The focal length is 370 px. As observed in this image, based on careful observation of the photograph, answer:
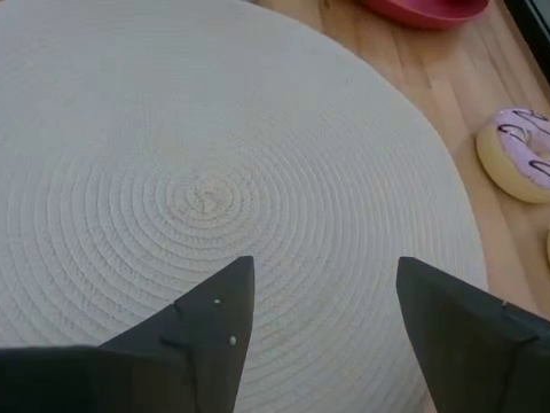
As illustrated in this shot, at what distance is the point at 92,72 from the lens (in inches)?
9.37

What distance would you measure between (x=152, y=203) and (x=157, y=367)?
0.562 ft

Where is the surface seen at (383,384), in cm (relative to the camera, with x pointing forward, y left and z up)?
(18.8, -5.6, -9.2)

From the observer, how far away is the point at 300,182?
23.7 cm

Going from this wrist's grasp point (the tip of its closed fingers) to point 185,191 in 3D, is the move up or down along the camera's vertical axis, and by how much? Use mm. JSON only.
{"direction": "up", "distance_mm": 28}

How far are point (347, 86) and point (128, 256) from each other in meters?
0.201

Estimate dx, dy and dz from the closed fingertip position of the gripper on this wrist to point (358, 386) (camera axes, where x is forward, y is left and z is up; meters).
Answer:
(0.077, -0.025, -0.071)

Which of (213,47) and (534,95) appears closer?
(213,47)

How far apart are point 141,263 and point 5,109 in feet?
0.384

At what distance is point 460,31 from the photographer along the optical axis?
0.373m

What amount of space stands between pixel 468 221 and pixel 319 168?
0.112 metres

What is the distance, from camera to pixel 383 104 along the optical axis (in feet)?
0.944

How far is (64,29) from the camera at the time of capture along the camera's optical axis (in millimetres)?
249

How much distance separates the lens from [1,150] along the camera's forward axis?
7.92 inches

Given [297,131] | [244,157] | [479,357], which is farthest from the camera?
[297,131]

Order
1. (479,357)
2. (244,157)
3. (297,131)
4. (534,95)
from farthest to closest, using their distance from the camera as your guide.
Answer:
1. (534,95)
2. (297,131)
3. (244,157)
4. (479,357)

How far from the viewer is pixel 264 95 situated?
26.5 centimetres

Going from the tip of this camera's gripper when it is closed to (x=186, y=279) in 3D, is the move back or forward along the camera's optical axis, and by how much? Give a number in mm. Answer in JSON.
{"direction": "forward", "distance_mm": 84}

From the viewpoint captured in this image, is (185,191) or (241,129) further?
(241,129)

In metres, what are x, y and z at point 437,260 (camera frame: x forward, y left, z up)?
(0.232, -0.104, -0.035)

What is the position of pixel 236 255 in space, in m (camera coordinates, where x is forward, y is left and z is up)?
(0.204, 0.021, -0.027)

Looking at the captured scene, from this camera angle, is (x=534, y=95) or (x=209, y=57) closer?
(x=209, y=57)

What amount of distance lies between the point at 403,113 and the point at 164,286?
0.218 m

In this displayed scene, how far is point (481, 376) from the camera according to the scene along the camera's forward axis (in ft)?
0.218

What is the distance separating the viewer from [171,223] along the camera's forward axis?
0.204 metres

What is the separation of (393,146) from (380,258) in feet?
0.300

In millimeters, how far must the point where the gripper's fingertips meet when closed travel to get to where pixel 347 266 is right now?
112
